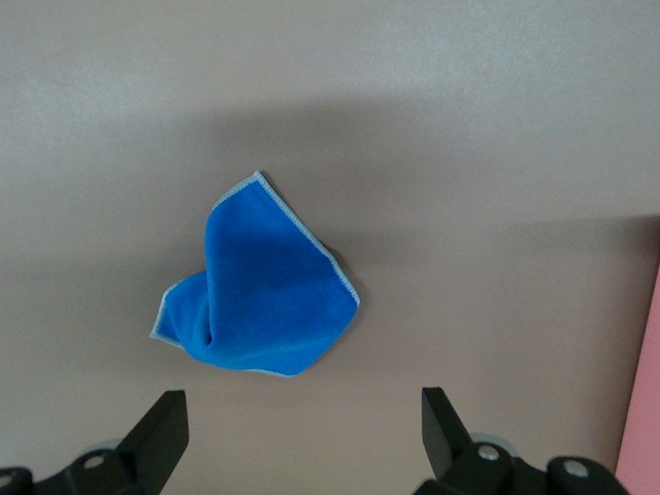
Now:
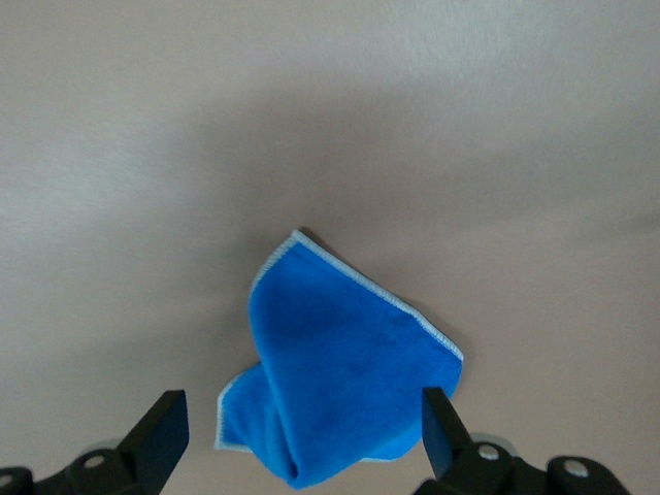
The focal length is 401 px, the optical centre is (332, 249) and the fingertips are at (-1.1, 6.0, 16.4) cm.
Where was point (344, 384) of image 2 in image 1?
[263, 291]
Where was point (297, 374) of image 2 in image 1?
[230, 275]
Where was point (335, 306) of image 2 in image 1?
[272, 238]
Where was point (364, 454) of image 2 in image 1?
[264, 346]
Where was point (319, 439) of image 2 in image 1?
[233, 322]
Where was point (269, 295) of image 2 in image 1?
[224, 216]
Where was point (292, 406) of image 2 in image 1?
[220, 294]
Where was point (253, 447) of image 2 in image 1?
[182, 336]
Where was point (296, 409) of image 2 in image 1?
[222, 297]
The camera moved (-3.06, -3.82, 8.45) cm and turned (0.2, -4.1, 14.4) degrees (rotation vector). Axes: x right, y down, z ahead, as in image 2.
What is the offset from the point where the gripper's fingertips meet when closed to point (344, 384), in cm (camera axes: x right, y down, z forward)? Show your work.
In image 1: (263, 291)
Lens distortion: small
With the camera's turn undone = (263, 291) rotated by (-0.2, 4.1, -14.4) degrees = (305, 304)
Parallax in y = 304 − 384 = -80 px
Pixels from centre = 304 − 249 = 55 px
Depth = (focal length × move down − pixels from centre × move ahead) ÷ parallax = (401 × (-3.82) − 55 × 8.45) ÷ (-80) = (-1531.82 − 464.75) ÷ (-80) = -1996.57 ÷ (-80) = 25.0 cm
Right of the camera = (x − centre x) × depth ÷ focal length = (344 − 332) × 25.0 ÷ 401 = 0.7 cm
Down from the camera = (y − centre y) × depth ÷ focal length = (384 − 249) × 25.0 ÷ 401 = 8.4 cm
Offset = (right, down, depth) − fingertips = (0.7, 8.4, 25.0) − (-1.1, 6.0, 16.4) = (1.8, 2.4, 8.6) cm
Between the fingers? no
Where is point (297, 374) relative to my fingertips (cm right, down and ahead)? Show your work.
In image 1: (230, 275)
Lens distortion: small
With the camera's turn undone = (230, 275) rotated by (-0.2, 4.1, -14.4) degrees = (269, 297)
Parallax in y = 297 − 374 = -77 px
Pixels from centre = 297 − 249 = 48 px
Depth = (focal length × move down − pixels from centre × move ahead) ÷ parallax = (401 × (-3.82) − 48 × 8.45) ÷ (-77) = (-1531.82 − 405.6) ÷ (-77) = -1937.42 ÷ (-77) = 25.2 cm
Right of the camera = (x − centre x) × depth ÷ focal length = (297 − 332) × 25.2 ÷ 401 = -2.2 cm
Down from the camera = (y − centre y) × depth ÷ focal length = (374 − 249) × 25.2 ÷ 401 = 7.9 cm
Offset = (right, down, depth) − fingertips = (-2.2, 7.9, 25.2) − (-1.1, 6.0, 16.4) = (-1.1, 1.9, 8.8) cm
Between the fingers? no
